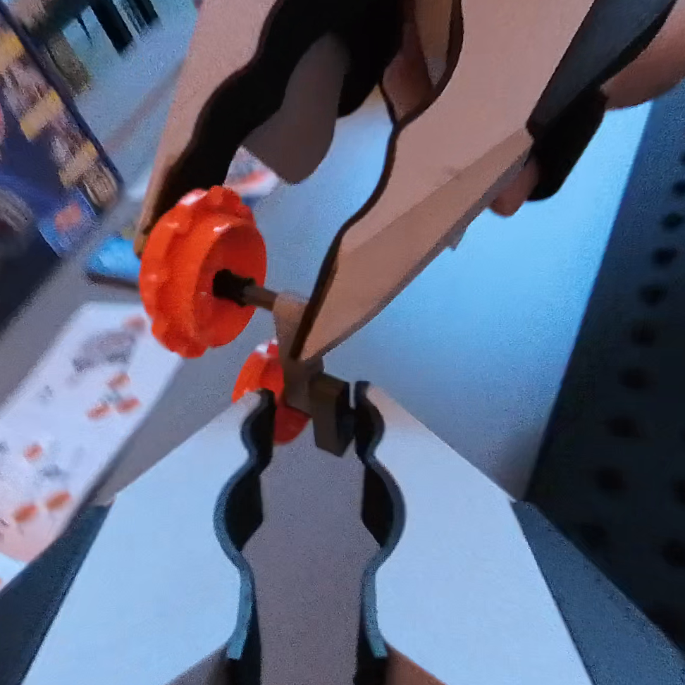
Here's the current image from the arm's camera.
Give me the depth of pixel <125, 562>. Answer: 78 millimetres or so.
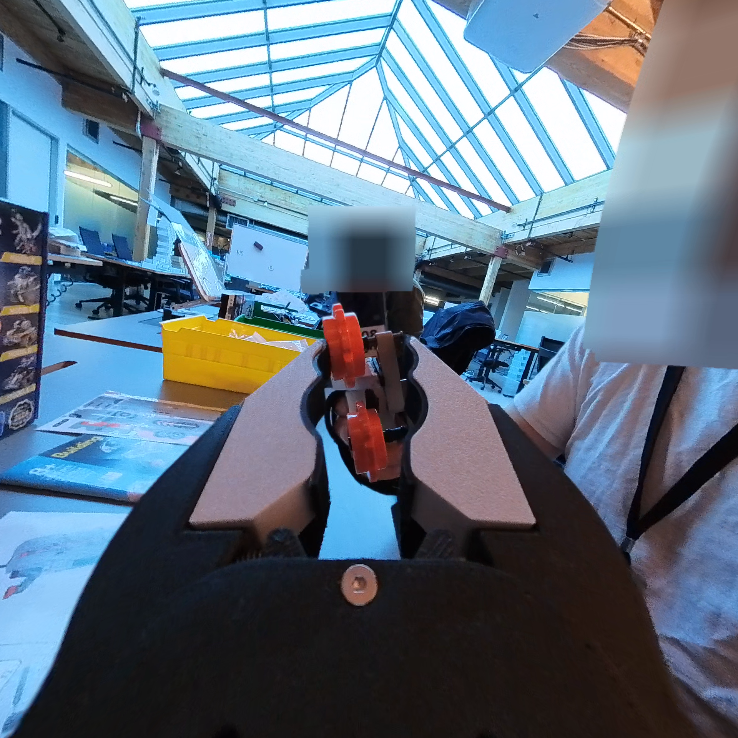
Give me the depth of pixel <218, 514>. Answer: 64 millimetres or so.
